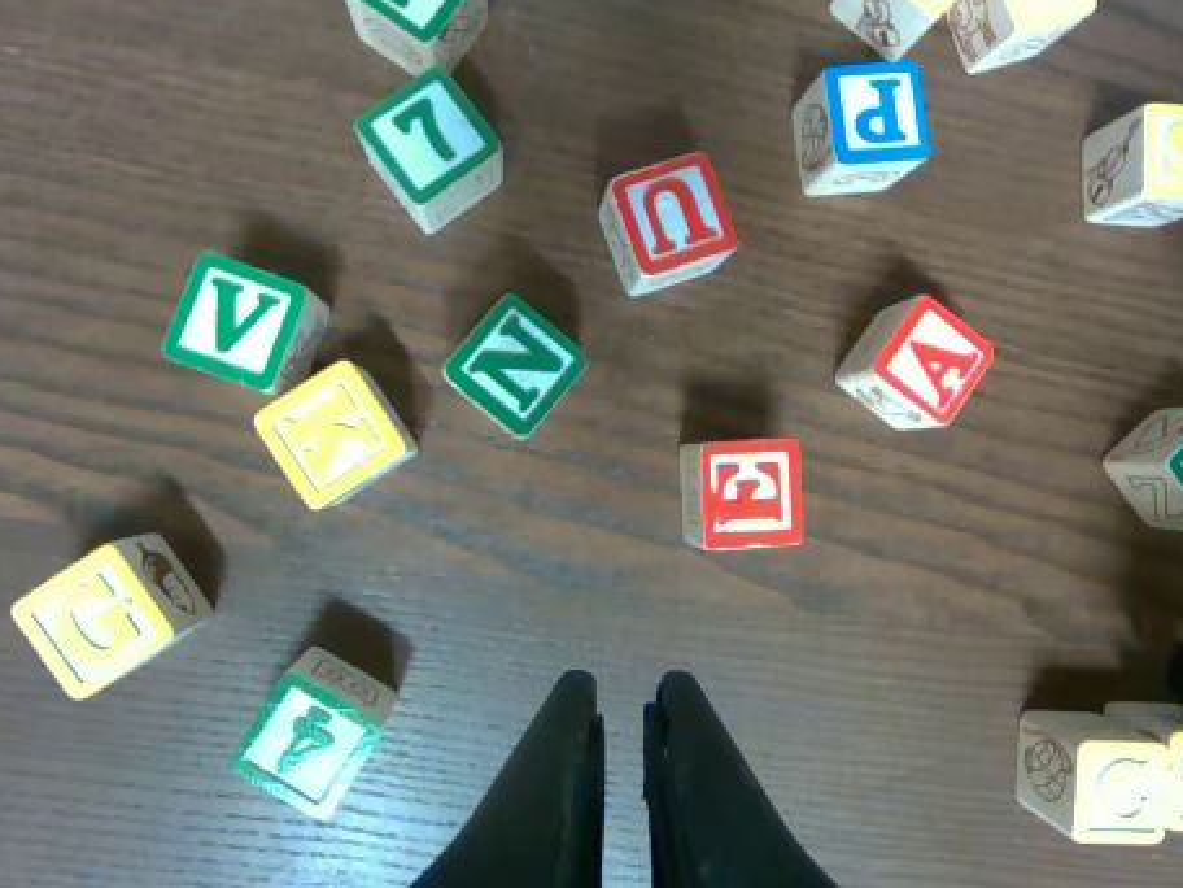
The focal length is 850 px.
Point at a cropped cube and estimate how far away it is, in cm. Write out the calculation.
Pixel: (315, 736)
Endpoints: (265, 703), (364, 760)
Size in pixels = √((364 - 265)² + (760 - 703)²) = 114 px
Actual size ≈ 3.0 cm
Distance = focal length × actual size / size in pixels = 850 × 3.0 / 114 = 22.4 cm
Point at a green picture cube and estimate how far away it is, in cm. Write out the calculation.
Pixel: (517, 364)
Endpoints: (472, 330), (556, 400)
Size in pixels = √((556 - 472)² + (400 - 330)²) = 109 px
Actual size ≈ 3.0 cm
Distance = focal length × actual size / size in pixels = 850 × 3.0 / 109 = 23.4 cm
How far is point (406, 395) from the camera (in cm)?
25.6
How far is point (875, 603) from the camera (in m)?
0.272
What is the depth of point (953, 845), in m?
0.272
